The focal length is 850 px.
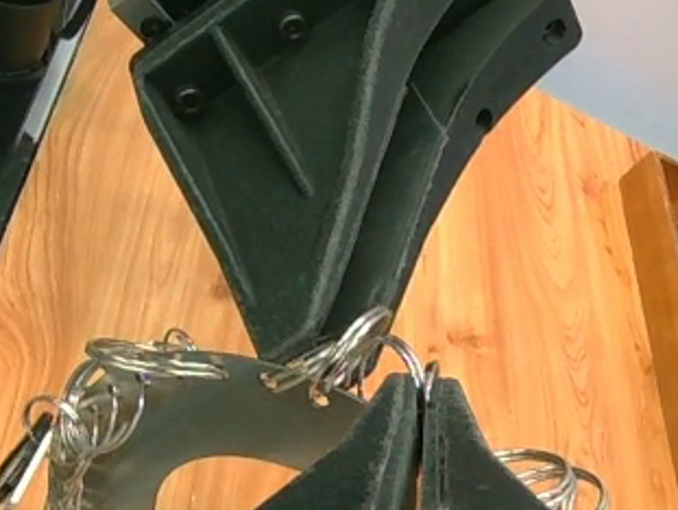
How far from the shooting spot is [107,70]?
21.89 inches

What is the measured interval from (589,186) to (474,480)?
69.3 centimetres

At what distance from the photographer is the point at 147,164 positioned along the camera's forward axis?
1.730 feet

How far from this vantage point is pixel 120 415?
0.189m

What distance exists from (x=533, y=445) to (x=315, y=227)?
0.407 metres

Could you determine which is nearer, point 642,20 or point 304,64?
point 304,64

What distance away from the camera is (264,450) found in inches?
7.44

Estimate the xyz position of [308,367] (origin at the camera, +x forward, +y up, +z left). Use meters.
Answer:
(0.172, -0.023, 0.006)

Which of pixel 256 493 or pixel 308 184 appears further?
pixel 256 493

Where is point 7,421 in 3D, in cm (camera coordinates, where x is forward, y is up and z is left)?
(40.3, -7.6, 14.8)

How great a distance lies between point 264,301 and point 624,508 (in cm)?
45.3

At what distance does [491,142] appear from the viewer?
28.07 inches

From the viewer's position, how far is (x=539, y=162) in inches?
28.82

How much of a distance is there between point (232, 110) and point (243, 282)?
0.152ft

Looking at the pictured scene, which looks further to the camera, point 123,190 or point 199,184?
point 123,190

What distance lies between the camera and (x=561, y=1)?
8.29 inches

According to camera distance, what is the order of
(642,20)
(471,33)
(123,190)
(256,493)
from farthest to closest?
(642,20) > (123,190) > (256,493) > (471,33)

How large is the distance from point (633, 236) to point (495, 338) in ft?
0.731

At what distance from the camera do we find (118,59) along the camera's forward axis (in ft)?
1.853

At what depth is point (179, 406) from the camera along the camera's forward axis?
18.6 centimetres

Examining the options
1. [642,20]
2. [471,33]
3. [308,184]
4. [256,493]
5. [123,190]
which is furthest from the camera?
[642,20]

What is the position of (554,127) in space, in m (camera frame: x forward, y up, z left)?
(0.778, 0.119, -0.202)

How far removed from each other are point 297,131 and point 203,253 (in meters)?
0.326
